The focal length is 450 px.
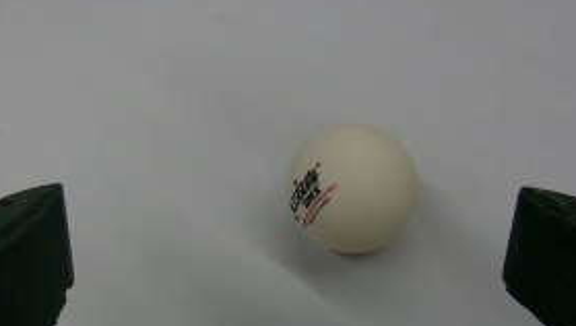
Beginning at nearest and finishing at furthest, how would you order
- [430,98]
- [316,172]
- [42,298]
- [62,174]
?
[42,298]
[316,172]
[62,174]
[430,98]

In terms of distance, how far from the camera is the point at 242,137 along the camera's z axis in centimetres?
17.0

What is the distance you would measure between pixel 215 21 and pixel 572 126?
0.150 m

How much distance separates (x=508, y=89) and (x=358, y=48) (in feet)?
0.203

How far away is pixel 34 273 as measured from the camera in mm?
71

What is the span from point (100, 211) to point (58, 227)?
0.076 metres

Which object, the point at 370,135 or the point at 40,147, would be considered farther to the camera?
the point at 40,147

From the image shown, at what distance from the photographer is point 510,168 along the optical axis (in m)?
0.169

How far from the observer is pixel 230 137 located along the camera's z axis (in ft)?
0.556

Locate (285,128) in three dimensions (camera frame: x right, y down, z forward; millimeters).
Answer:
(-1, -13, 172)

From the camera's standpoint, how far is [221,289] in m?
0.142

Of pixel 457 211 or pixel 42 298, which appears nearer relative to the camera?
pixel 42 298

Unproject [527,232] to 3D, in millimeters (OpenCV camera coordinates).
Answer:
(45, 13, 88)

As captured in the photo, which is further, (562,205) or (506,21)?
(506,21)

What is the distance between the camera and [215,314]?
0.138 meters

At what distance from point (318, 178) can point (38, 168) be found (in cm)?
10.6

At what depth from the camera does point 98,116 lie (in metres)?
0.171

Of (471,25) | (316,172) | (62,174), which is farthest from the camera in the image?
(471,25)

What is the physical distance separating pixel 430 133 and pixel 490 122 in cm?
2.4

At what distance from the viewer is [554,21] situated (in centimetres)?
20.7

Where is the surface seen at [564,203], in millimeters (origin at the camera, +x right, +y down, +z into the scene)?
(50, 7, 85)

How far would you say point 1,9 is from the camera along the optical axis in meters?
0.197

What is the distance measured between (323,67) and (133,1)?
94 millimetres
